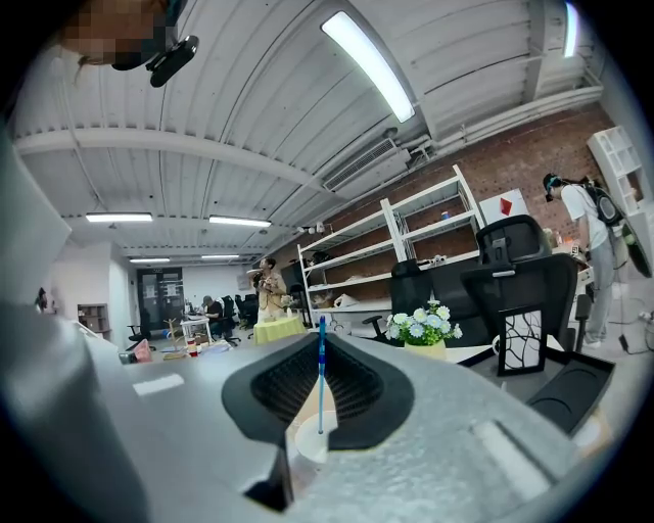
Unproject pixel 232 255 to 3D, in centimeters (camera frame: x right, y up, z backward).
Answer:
(-300.5, 11.3, -460.4)

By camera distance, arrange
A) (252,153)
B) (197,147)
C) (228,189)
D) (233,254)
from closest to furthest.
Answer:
(197,147) → (252,153) → (228,189) → (233,254)

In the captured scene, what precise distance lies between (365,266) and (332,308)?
0.98m

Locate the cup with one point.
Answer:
(302, 446)

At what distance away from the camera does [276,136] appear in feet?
5.08

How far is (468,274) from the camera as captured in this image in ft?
1.79

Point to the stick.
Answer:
[321, 377]

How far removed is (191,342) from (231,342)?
291.1 cm

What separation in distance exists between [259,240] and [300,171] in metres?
3.08

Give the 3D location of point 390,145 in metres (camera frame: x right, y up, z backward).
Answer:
(0.884, 1.523, -1.699)

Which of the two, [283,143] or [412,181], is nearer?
[283,143]

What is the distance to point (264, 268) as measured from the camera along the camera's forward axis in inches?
89.56

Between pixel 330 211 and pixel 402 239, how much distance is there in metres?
1.91

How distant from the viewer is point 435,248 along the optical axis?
197.4 centimetres

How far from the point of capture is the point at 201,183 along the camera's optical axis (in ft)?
6.14

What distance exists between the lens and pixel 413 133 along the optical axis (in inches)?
67.16

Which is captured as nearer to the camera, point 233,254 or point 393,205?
point 393,205

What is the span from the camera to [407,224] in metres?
2.28

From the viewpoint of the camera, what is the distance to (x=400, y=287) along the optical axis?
4.862 feet
